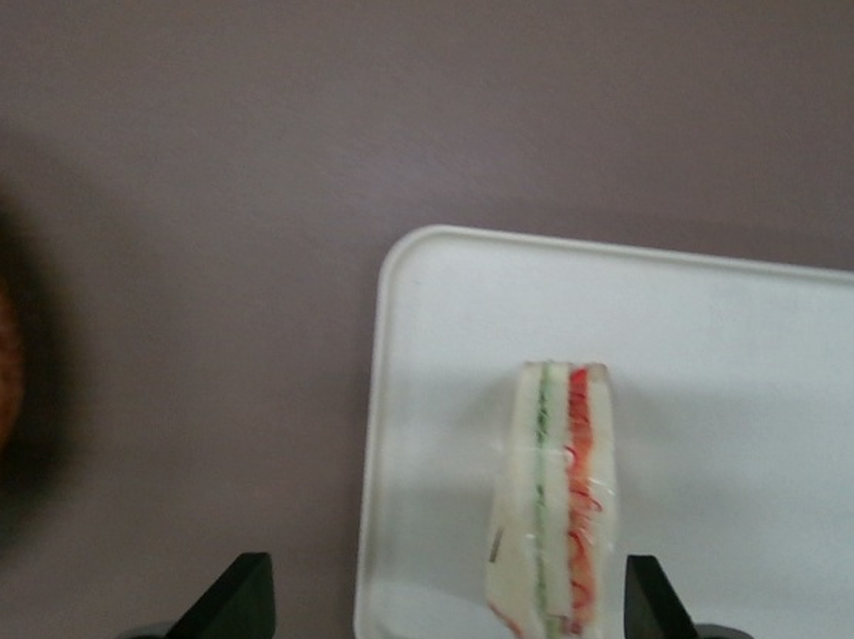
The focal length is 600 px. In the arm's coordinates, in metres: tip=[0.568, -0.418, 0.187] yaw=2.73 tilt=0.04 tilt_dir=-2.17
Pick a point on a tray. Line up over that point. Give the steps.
Tray: pixel (803, 394)
Going straight down, the gripper lands at: (473, 422)
Error right in the picture ≈ 0.190 m
Error up in the picture ≈ 0.014 m
Picture right, in the arm's axes = (cos(yaw), sin(yaw)) = (cos(2.73), sin(2.73)) = (-0.916, 0.400)
Picture up, in the arm's axes = (-sin(yaw), cos(yaw)) = (-0.400, -0.916)
Move = error right · picture right + error up · picture up = 0.190 · (-0.916, 0.400) + 0.014 · (-0.400, -0.916) = (-0.180, 0.063) m
Goal = tip + move = (0.568, -0.418) + (-0.180, 0.063) = (0.388, -0.355) m
Distance to move = √((-0.180)² + 0.063²) = 0.191 m
Lined up to begin with (within 0.02 m)? 0.191 ≥ 0.02, so no
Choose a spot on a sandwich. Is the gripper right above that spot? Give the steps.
Sandwich: pixel (555, 510)
Going straight down, the gripper lands at: (473, 422)
Error right in the picture ≈ 0.039 m
Error up in the picture ≈ -0.028 m
Picture right, in the arm's axes = (cos(yaw), sin(yaw)) = (cos(2.73), sin(2.73)) = (-0.916, 0.400)
Picture up, in the arm's axes = (-sin(yaw), cos(yaw)) = (-0.400, -0.916)
Move = error right · picture right + error up · picture up = 0.039 · (-0.916, 0.400) + (-0.028) · (-0.400, -0.916) = (-0.025, 0.041) m
Goal = tip + move = (0.568, -0.418) + (-0.025, 0.041) = (0.543, -0.377) m
Distance to move = √((-0.025)² + 0.041²) = 0.048 m
Lined up (within 0.02 m)? 0.048 ≥ 0.02, so no
